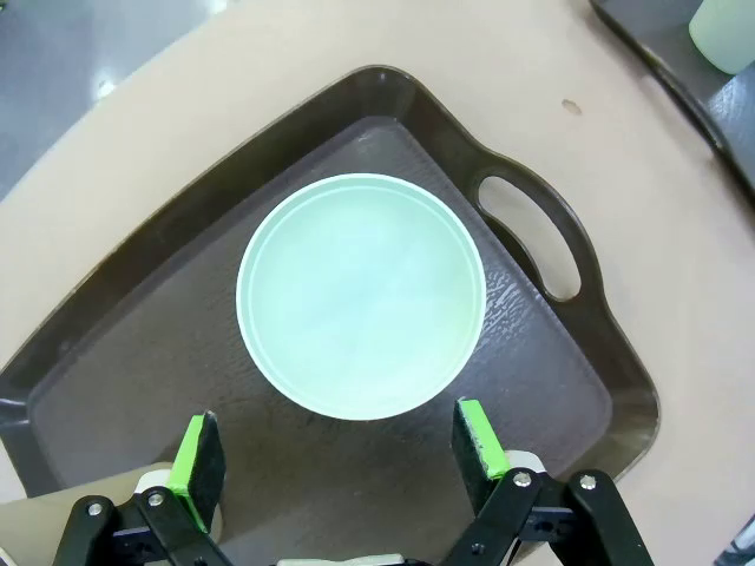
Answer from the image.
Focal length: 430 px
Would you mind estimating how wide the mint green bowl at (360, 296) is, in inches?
about 4.5 in
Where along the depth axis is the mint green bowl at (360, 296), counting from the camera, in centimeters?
about 19.9 cm
